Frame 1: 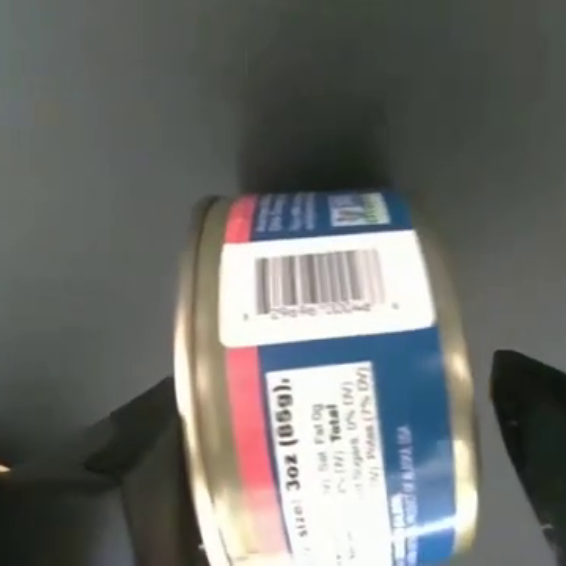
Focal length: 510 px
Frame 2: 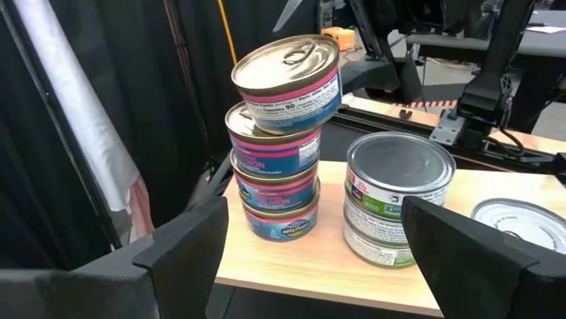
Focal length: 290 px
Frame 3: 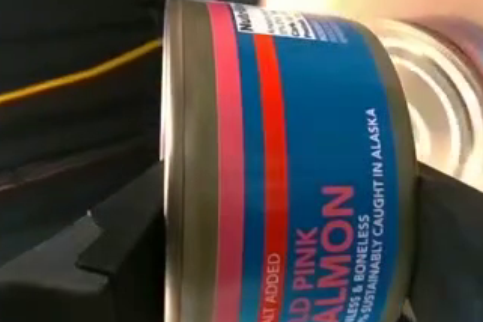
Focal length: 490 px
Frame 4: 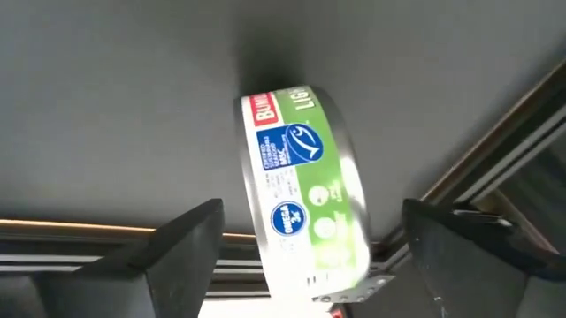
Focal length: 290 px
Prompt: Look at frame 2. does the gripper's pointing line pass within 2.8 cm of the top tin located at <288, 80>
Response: No

